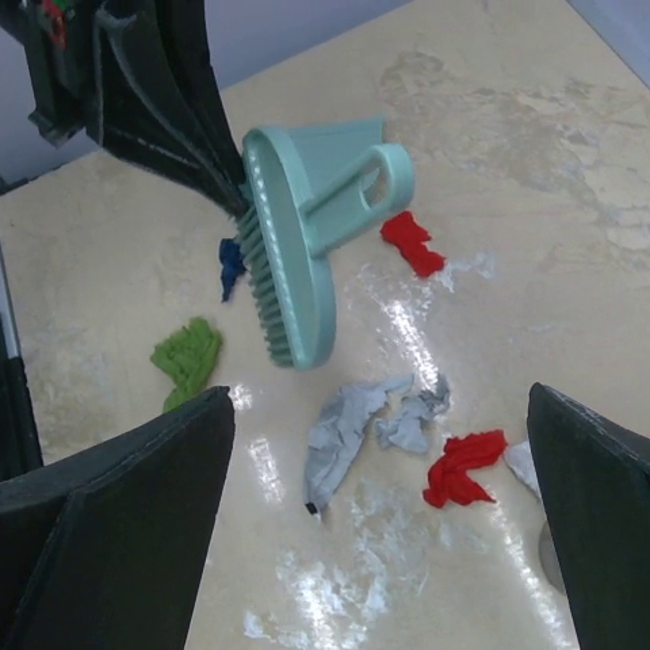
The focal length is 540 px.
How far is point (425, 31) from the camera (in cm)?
62.0
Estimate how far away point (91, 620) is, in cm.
7.7
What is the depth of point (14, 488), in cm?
7.8
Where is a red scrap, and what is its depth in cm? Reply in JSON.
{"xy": [462, 467], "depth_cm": 43.6}
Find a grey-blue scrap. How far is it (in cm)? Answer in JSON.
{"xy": [408, 427], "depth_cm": 44.6}
